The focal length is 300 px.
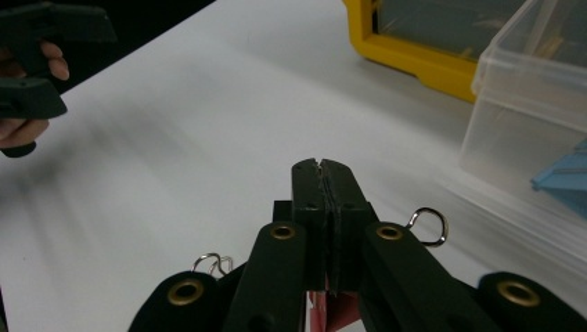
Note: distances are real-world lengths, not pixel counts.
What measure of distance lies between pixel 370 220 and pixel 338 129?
0.171 metres

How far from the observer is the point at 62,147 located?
1.046 ft

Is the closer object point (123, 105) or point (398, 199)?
point (398, 199)

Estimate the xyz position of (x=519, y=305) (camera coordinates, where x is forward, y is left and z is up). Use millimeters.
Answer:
(52, -39, -24)

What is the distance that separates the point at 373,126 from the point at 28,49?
10.57 inches

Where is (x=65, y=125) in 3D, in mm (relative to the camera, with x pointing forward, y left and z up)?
(344, 261, 47)

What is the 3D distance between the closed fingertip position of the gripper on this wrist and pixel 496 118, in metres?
0.112

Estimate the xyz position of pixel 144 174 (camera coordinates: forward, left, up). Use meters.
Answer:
(0.266, 0.131, -0.008)

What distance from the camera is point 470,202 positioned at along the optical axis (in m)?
0.183

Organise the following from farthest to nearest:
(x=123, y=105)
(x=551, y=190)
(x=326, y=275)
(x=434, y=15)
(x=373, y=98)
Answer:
(x=123, y=105) → (x=373, y=98) → (x=434, y=15) → (x=551, y=190) → (x=326, y=275)

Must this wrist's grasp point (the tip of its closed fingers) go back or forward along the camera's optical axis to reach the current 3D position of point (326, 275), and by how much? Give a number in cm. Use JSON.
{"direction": "back", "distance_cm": 2.9}

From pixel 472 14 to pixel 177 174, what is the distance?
0.250 meters

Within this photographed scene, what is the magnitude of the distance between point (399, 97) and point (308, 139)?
0.084 metres

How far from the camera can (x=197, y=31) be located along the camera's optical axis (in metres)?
0.410

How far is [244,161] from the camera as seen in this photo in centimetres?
24.8

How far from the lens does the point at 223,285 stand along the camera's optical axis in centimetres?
6.3

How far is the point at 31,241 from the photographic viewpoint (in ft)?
0.815

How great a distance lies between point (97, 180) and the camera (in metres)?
0.275

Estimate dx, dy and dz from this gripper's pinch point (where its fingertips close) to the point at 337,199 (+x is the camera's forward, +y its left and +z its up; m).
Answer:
(-0.029, -0.003, -0.003)

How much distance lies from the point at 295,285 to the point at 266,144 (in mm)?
204

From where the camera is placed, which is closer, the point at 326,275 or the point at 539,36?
the point at 326,275

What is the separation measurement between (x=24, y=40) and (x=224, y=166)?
0.564 feet

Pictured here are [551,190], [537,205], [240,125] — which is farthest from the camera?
[240,125]

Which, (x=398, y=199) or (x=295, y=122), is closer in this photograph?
(x=398, y=199)

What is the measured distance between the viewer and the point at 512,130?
0.509 ft

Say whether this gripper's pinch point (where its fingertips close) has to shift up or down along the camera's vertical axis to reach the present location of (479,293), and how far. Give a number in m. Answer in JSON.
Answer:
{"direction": "down", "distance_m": 0.018}

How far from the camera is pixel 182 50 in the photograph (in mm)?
387
